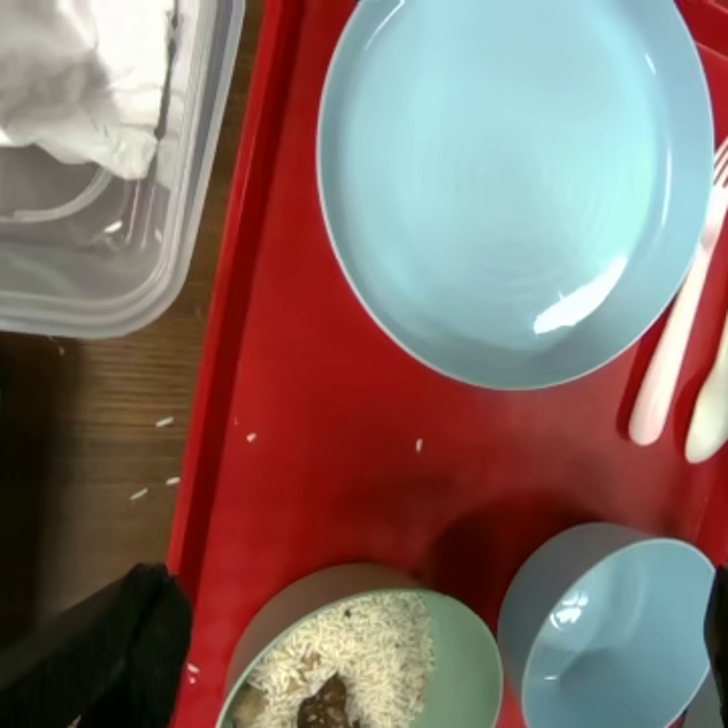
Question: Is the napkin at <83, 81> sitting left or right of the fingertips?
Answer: left

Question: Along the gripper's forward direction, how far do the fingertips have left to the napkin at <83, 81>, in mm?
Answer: 134

